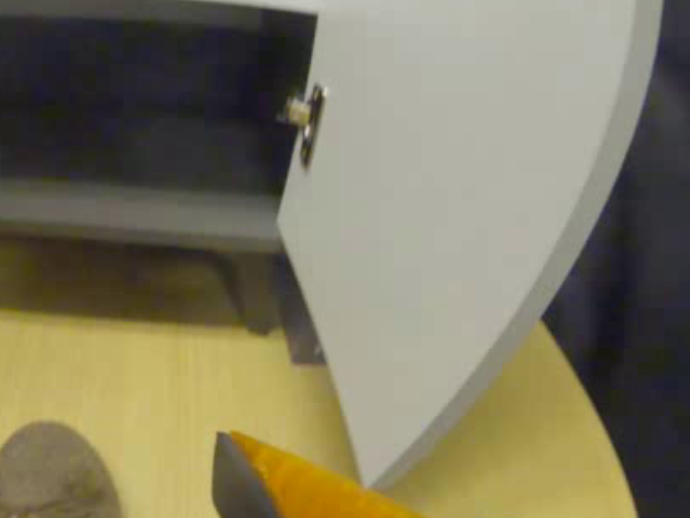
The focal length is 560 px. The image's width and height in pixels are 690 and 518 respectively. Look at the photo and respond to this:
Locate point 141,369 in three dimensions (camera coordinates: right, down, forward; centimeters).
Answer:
(-14.1, 9.2, 36.3)

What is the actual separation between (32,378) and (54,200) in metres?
0.145

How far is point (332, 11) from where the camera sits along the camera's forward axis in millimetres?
298

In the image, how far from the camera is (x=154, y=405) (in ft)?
1.121

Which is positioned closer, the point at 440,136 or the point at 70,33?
the point at 440,136

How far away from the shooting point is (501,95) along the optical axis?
182 millimetres

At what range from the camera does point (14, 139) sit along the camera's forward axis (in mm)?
394

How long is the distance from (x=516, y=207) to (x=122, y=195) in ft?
0.939

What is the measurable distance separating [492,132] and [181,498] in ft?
0.903

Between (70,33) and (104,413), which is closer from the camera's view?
(104,413)

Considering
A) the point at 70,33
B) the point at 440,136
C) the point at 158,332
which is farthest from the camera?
the point at 70,33

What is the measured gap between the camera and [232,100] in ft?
1.880

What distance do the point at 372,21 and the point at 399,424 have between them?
8.31 inches

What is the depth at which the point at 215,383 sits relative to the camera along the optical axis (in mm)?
378

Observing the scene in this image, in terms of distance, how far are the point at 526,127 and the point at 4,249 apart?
443mm

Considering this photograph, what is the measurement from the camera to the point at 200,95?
0.559 m

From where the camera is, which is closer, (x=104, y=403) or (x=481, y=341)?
(x=481, y=341)

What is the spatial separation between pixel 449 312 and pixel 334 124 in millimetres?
151

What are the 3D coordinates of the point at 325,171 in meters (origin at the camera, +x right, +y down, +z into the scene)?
(-0.010, -0.056, 0.312)

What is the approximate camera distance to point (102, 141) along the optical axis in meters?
0.430

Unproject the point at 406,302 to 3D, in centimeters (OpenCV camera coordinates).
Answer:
(2.8, 2.0, 23.3)

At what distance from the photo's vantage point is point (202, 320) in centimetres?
42.7

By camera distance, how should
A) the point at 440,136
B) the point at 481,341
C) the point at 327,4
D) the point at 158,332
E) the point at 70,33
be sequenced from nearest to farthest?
1. the point at 481,341
2. the point at 440,136
3. the point at 327,4
4. the point at 158,332
5. the point at 70,33
